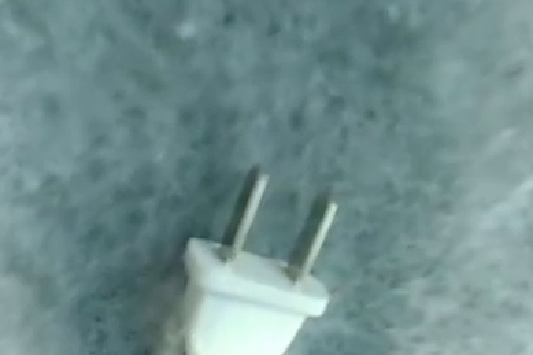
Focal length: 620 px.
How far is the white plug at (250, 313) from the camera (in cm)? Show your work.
Physical size ≈ 2.0 cm
Endpoints: (185, 306), (304, 320)
Apparent size = √((304 - 185)² + (320 - 306)²) = 120 px
Depth = focal length · physical size / apparent size = 620 · 2.0 / 120 = 10.3 cm
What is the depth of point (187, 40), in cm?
9.2
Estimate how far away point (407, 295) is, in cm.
11.0
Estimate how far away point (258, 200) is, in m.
0.10
